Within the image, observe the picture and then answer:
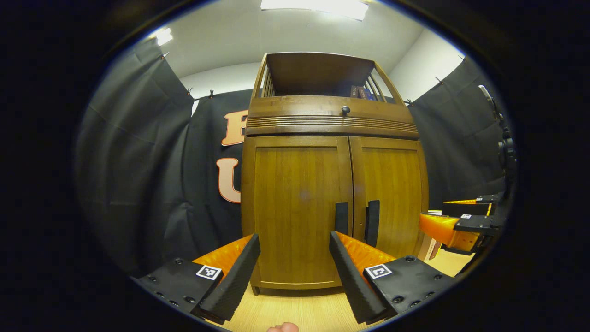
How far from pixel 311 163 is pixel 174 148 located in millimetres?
945

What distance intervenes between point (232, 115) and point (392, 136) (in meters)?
1.00

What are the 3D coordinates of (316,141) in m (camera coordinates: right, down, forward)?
(0.057, -0.079, 0.374)

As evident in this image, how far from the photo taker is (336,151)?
372 millimetres

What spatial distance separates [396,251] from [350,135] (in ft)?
1.38

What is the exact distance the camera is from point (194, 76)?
1504mm

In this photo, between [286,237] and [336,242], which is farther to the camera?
[286,237]

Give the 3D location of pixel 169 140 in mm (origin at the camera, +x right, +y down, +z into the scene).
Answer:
(-819, -204, 695)

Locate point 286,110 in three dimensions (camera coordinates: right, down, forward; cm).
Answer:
(-2.3, -18.9, 39.8)

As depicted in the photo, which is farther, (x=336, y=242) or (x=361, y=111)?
(x=361, y=111)

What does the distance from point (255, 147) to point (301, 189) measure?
0.17 m

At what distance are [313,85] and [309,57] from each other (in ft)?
0.78

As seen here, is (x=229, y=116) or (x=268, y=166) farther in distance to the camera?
(x=229, y=116)

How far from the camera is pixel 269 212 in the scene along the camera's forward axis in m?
0.34

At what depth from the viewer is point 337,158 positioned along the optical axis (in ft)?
1.21

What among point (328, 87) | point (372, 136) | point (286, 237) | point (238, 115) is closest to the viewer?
point (286, 237)

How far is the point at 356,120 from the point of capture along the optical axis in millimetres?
384

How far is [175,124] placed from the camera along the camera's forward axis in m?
0.74

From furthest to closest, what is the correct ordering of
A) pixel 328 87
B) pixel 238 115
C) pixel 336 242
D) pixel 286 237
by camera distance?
pixel 238 115, pixel 328 87, pixel 286 237, pixel 336 242

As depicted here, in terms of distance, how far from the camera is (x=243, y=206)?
0.34 m

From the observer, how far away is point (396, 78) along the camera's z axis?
1.35 metres

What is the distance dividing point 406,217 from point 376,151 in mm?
245

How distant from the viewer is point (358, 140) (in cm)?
37.6
